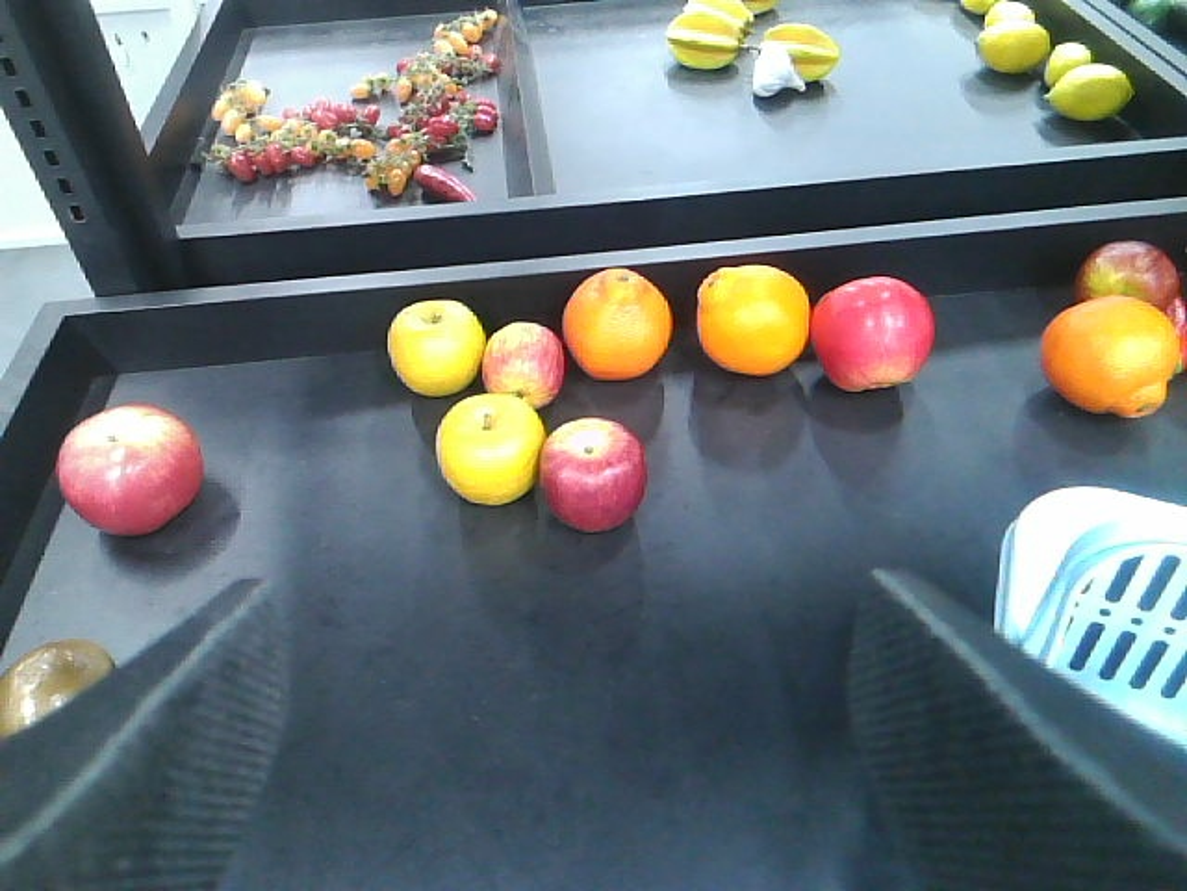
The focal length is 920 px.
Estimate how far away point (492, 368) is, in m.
0.729
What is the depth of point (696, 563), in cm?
63.7
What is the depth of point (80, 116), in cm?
70.8
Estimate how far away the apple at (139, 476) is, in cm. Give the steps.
Real size: about 9.1 cm
Edges: (84, 420), (177, 514)
Size in the image = sqrt((177 - 84)^2 + (514 - 420)^2) = 132 px
Distance from the camera = focal length * real size / size in the image = 920 * 9.1 / 132 = 63.4 cm
